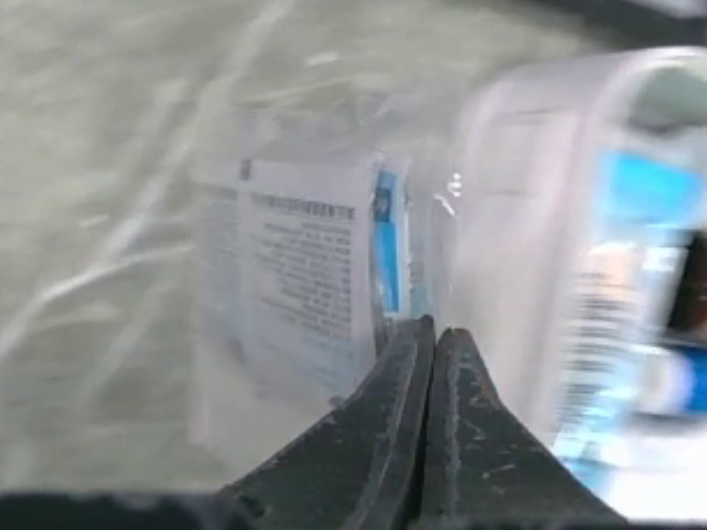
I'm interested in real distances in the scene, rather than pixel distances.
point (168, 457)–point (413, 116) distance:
150 mm
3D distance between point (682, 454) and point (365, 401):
340 mm
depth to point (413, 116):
344 mm
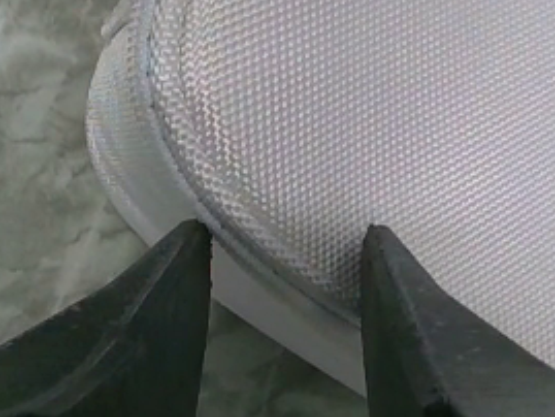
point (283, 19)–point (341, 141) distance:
25 mm
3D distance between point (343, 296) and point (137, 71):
55 mm
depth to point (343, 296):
151 mm
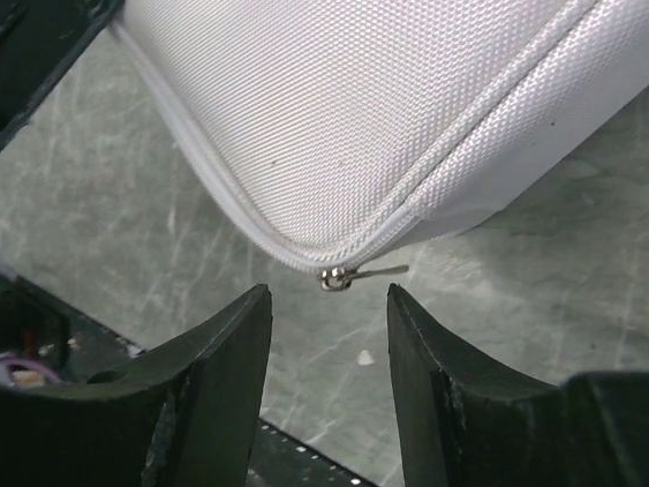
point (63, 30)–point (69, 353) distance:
373 mm
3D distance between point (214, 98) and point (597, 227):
155 mm
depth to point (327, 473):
278 mm
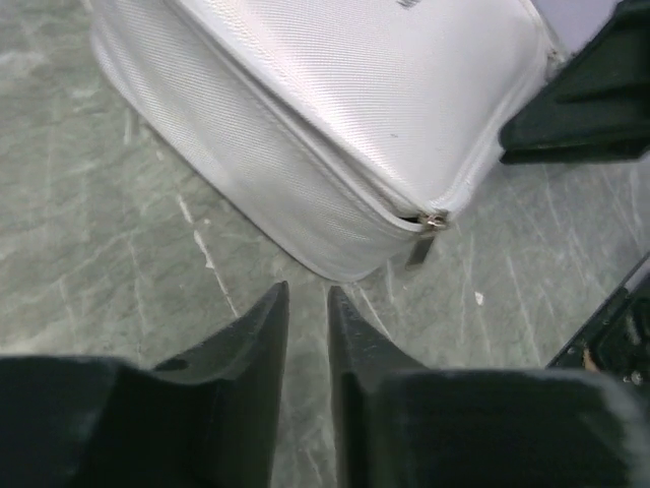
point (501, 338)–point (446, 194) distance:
162 mm
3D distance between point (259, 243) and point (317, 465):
121 mm
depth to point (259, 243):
230 mm
